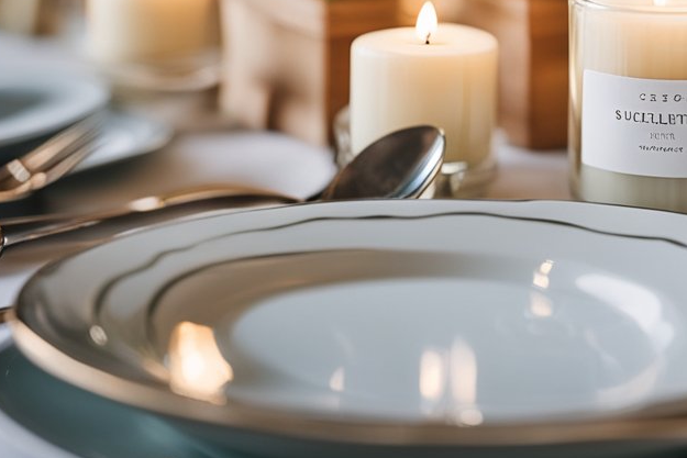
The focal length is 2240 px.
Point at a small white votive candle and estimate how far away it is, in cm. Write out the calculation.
Position in the image: (425, 85)
Edge pixels: (351, 70), (494, 97)
Apparent span = sqrt((494 - 351)**2 + (97 - 70)**2) = 146 px
Physical span ~ 5.6 cm
Distance = focal length * physical span / apparent span = 2240 * 5.6 / 146 = 85.9 cm
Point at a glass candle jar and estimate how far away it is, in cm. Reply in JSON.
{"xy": [673, 74], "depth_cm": 80.0}
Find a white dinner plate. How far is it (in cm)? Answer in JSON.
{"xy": [438, 314], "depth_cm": 70.6}
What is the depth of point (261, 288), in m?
0.716
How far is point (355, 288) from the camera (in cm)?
72.2
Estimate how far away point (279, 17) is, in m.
0.973
